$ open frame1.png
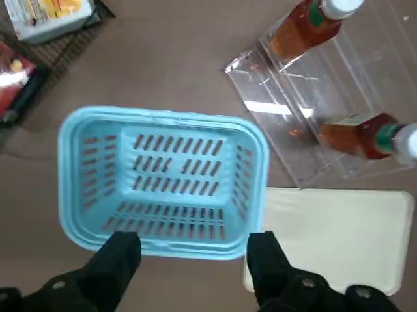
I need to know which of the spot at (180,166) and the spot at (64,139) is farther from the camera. The spot at (180,166).
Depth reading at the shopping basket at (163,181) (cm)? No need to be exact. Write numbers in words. Fifty-seven centimetres.
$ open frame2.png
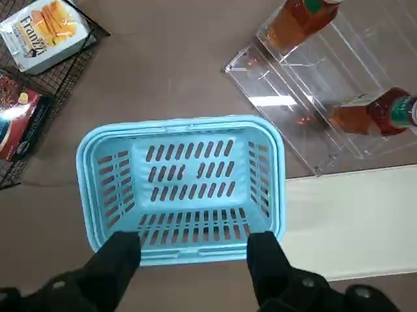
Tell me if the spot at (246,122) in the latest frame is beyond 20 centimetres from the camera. Yep.
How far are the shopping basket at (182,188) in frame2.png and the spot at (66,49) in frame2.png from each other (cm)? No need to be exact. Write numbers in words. Thirty-seven centimetres.
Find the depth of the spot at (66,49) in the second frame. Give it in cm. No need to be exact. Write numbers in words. Forty-nine centimetres.
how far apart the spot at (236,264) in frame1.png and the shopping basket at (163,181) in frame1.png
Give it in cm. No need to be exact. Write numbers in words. Twenty-seven centimetres.
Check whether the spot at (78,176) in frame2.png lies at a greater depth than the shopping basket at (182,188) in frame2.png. Nope.
